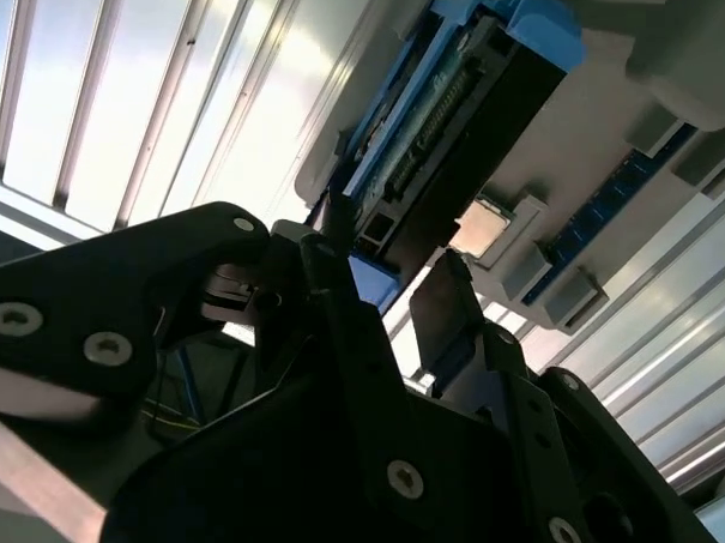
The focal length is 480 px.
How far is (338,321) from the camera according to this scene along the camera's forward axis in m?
0.091

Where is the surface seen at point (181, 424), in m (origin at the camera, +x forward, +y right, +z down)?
(1.528, -0.588, 0.499)

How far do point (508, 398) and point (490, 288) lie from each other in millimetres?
225

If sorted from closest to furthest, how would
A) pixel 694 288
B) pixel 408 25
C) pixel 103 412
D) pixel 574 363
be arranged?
pixel 103 412
pixel 408 25
pixel 694 288
pixel 574 363

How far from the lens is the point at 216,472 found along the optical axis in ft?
0.207

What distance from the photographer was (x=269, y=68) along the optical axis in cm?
25.7

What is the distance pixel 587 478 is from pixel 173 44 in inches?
10.62

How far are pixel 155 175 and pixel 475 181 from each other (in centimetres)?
23.2

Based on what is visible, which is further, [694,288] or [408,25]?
[694,288]

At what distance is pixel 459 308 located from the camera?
0.434 ft

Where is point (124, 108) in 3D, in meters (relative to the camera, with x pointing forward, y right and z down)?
(0.270, -0.137, -0.094)

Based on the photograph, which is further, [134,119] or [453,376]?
[134,119]

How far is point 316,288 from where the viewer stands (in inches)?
4.00

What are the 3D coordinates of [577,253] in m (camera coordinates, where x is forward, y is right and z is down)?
(0.272, 0.123, -0.010)

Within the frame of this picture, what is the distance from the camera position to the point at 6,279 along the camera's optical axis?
0.227 feet

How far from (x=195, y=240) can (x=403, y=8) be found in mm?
189

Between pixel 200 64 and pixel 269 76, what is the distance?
0.124 feet

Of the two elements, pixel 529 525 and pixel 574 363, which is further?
pixel 574 363

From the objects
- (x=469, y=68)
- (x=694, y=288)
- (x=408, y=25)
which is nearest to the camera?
(x=469, y=68)

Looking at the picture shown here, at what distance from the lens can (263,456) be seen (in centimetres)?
6.8

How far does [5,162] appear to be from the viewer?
29.1 cm

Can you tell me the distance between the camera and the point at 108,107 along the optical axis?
0.886 ft

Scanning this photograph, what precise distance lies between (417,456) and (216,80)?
24.9 centimetres
